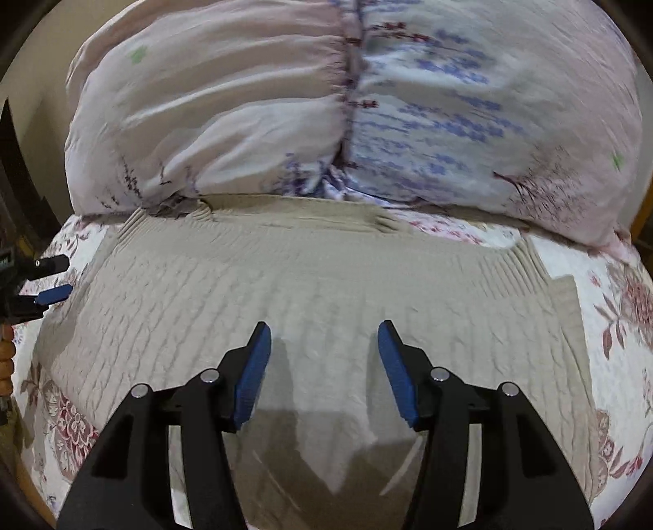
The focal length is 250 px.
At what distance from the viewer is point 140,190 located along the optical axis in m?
0.235

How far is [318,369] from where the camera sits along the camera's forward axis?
4.88 inches

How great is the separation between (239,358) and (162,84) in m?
0.257

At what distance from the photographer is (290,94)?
19.3 centimetres

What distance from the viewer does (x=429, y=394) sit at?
70mm

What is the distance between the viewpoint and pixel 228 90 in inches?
6.94

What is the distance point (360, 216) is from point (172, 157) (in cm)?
20.4

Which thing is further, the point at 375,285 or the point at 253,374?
the point at 375,285

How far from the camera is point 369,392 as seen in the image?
11.3cm

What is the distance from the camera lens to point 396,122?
0.194 m

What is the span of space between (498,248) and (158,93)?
1.192 ft

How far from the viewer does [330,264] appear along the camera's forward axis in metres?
0.183

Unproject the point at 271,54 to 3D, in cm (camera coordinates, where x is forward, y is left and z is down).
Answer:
(16.3, 4.9, -19.4)

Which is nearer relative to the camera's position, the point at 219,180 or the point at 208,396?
the point at 208,396

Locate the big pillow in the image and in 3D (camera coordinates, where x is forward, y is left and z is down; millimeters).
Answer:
(245, 114), at (192, 73, -140)

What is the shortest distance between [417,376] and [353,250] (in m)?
0.129

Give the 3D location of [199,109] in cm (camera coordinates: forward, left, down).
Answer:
(18.3, 12.0, -15.0)

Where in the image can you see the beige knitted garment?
(326, 293)
